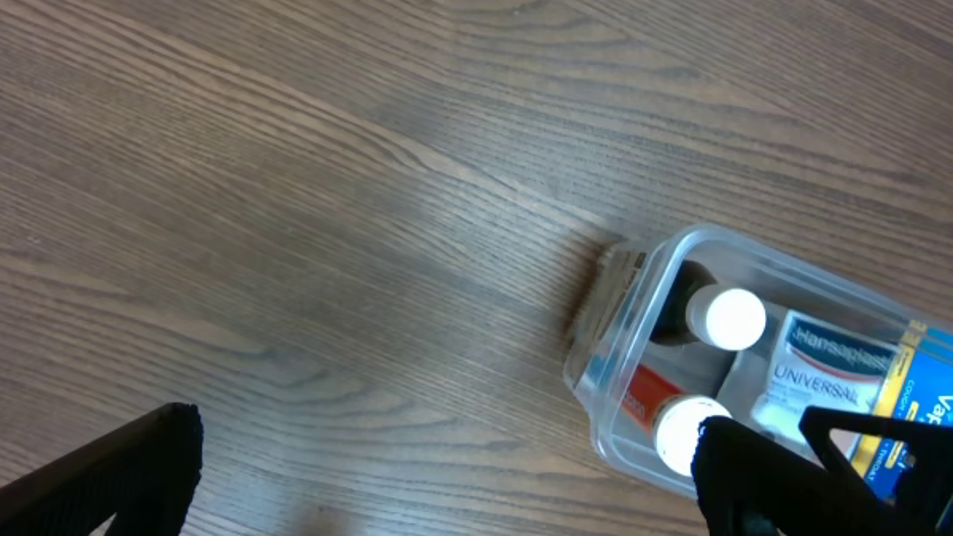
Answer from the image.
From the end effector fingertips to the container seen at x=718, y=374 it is 13.3 in.
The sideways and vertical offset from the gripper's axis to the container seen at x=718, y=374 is 7.7 in to the right and 6.6 in down.
